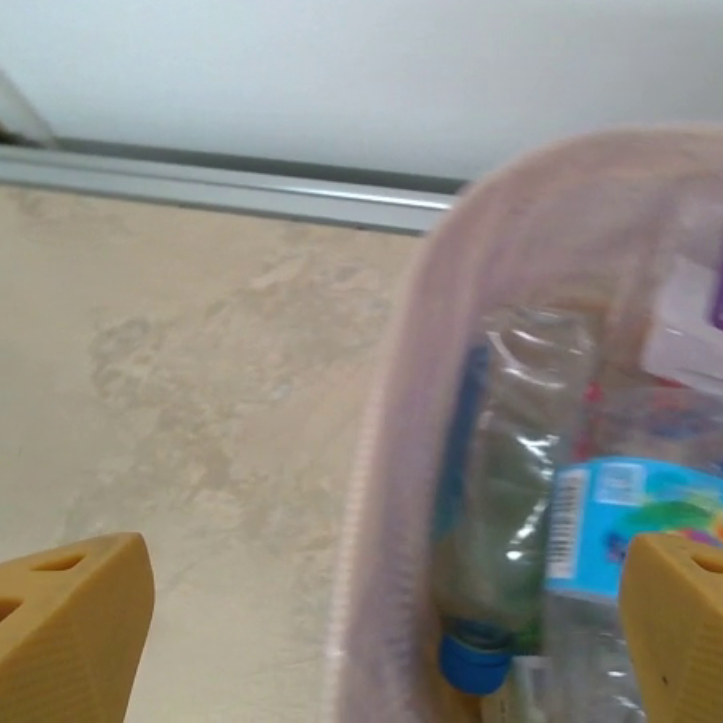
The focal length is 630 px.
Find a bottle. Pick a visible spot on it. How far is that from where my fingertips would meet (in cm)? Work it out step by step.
Where the fingertips would meet: at (385, 562), depth ≈ 9.4 cm
Bottle: at (518, 417), depth ≈ 24.9 cm
Ahead = object depth − fingertip depth = 24.9 − 9.4 = 15.5 cm
Right of the fingertips ≈ 5.4 cm
Down from the fingertips ≈ -0.1 cm
Total distance = √(ahead² + right² + down²) = √(15.5² + 5.4² + (-0.1)²) = 16.4 cm
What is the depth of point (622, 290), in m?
0.270
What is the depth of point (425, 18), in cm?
45.6
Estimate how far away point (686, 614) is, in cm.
7.6
